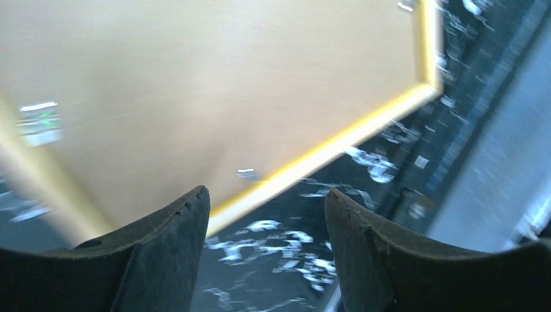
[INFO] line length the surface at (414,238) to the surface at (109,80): 181 mm
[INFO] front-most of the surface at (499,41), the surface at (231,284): the surface at (231,284)
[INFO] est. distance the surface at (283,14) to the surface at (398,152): 210 mm
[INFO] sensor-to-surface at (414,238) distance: 80 mm
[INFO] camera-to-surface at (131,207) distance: 205 mm
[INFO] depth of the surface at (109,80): 170 mm
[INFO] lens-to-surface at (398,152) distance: 325 mm
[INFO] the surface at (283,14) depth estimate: 201 mm
